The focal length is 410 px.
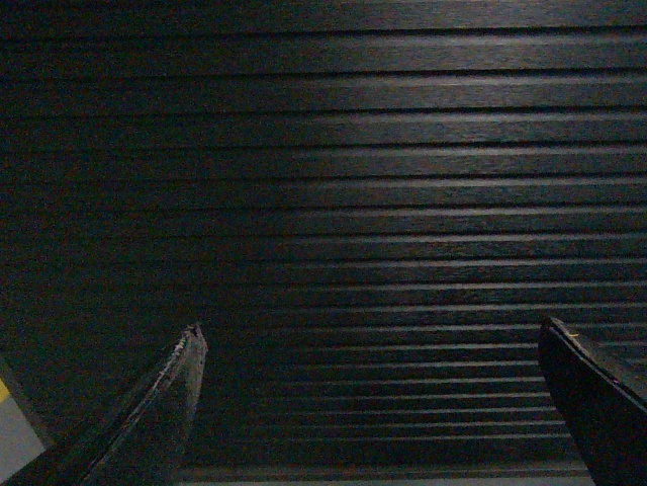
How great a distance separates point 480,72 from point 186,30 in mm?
184

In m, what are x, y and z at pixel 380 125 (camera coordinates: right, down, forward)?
(0.032, -0.085, 0.272)

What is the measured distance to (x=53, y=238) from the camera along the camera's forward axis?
1.034 ft

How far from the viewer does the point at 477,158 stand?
0.29 meters

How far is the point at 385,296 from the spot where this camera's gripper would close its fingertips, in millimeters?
249

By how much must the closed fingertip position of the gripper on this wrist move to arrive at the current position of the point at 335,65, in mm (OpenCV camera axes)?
(-7, -139, 154)

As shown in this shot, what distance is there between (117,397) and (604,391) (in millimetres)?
92

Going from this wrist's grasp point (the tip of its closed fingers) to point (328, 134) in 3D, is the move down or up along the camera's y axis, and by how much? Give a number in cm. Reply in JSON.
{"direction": "up", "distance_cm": 10.2}

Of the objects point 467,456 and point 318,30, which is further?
point 467,456

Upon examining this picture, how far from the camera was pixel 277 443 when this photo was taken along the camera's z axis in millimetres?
449

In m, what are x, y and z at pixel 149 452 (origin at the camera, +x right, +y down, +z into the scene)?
(-0.034, 0.037, 0.075)

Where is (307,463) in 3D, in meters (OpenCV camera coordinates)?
(-0.029, 0.243, 0.470)

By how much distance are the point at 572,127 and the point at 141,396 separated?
301mm

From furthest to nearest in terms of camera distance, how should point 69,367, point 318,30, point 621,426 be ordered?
point 69,367, point 318,30, point 621,426

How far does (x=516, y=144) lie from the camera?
0.28 metres

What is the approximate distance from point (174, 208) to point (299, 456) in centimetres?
31.8

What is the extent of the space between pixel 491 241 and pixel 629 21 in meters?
0.16

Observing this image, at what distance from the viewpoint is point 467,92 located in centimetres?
26.3

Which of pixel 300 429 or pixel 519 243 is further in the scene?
pixel 300 429

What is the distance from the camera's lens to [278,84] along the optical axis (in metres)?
0.26

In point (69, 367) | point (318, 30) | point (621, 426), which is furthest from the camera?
point (69, 367)

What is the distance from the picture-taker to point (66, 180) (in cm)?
29.3

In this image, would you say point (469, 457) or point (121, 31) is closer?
point (121, 31)

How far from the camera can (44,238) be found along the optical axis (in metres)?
0.32

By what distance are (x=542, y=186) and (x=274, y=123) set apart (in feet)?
0.64

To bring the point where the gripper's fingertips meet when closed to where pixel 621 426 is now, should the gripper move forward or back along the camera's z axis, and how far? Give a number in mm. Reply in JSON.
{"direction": "back", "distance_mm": 25}

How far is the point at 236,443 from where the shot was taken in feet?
1.47
